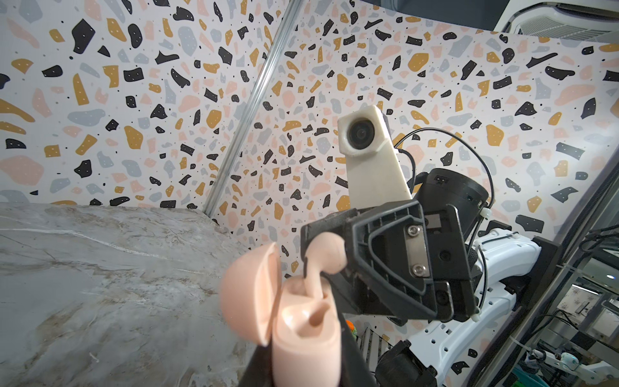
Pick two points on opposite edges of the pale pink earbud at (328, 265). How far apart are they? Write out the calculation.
Actual size ≈ 1.6 cm
Opposite edges: (306, 264), (345, 266)
Apparent size = sqrt((345 - 306)^2 + (266 - 264)^2) = 39 px
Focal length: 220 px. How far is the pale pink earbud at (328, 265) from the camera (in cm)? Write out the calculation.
Depth = focal length * actual size / apparent size = 220 * 1.6 / 39 = 9.0 cm
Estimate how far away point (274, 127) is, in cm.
85.2
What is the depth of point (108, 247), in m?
0.453
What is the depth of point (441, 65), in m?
0.676
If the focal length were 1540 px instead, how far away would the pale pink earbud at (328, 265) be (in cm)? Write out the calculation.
Depth = focal length * actual size / apparent size = 1540 * 1.6 / 39 = 63.2 cm
